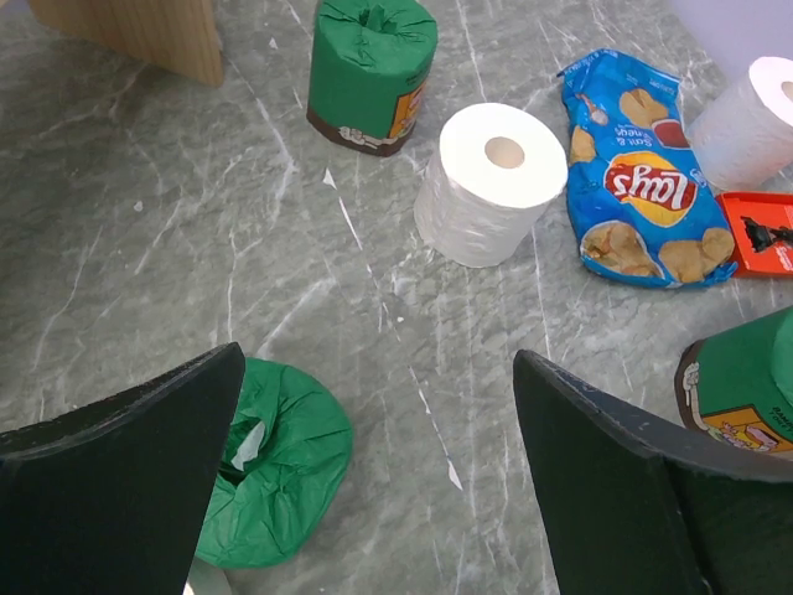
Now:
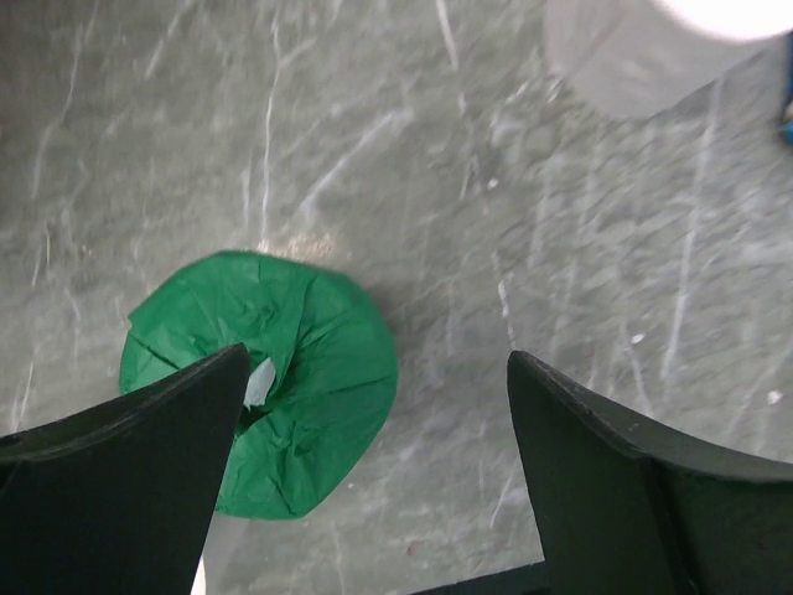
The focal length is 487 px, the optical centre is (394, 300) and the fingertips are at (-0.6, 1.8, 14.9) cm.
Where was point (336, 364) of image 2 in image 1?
[306, 421]
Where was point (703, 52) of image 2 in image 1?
[507, 216]
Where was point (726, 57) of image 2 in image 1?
[523, 218]
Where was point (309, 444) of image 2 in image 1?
[292, 486]
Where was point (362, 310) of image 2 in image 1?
[320, 386]
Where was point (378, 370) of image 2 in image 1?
[336, 425]
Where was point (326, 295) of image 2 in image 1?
[294, 377]
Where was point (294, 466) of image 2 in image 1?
[281, 510]
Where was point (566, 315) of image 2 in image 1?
[475, 406]
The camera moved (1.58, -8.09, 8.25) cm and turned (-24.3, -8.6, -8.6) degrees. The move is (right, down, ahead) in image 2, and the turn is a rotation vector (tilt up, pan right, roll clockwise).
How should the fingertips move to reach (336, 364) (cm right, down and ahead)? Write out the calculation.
Same point in image 1: (306, 421)
Lens distortion: small
Corrected for the turn = (306, 421) rotated by (24.3, 8.6, 8.6) degrees = (380, 202)
Parallax in y = 202 − 364 = -162 px
Pixels from centre = 202 − 300 = -98 px
Depth = (focal length × move down − pixels from centre × move ahead) ÷ parallax = (487 × (-8.09) − (-98) × 8.25) ÷ (-162) = (-3939.83 − (-808.5)) ÷ (-162) = -3131.33 ÷ (-162) = 19.3 cm
Right of the camera = (x − centre x) × depth ÷ focal length = (336 − 394) × 19.3 ÷ 487 = -2.3 cm
Down from the camera = (y − centre y) × depth ÷ focal length = (364 − 300) × 19.3 ÷ 487 = 2.5 cm
From the fingertips = (right, down, depth) − fingertips = (-2.3, 2.5, 19.3) − (-0.6, 1.8, 14.9) = (-1.7, 0.7, 4.4) cm
Between the fingers? no
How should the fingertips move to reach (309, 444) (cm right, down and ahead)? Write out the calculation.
Same point in image 1: (292, 486)
Lens distortion: small
Corrected for the turn = (292, 486) rotated by (24.3, 8.6, 8.6) degrees = (362, 260)
Parallax in y = 260 − 444 = -184 px
Pixels from centre = 260 − 300 = -40 px
Depth = (focal length × move down − pixels from centre × move ahead) ÷ parallax = (487 × (-8.09) − (-40) × 8.25) ÷ (-184) = (-3939.83 − (-330)) ÷ (-184) = -3609.83 ÷ (-184) = 19.6 cm
Right of the camera = (x − centre x) × depth ÷ focal length = (309 − 394) × 19.6 ÷ 487 = -3.4 cm
Down from the camera = (y − centre y) × depth ÷ focal length = (444 − 300) × 19.6 ÷ 487 = 5.8 cm
From the fingertips = (right, down, depth) − fingertips = (-3.4, 5.8, 19.6) − (-0.6, 1.8, 14.9) = (-2.8, 4.0, 4.7) cm
Between the fingers? no
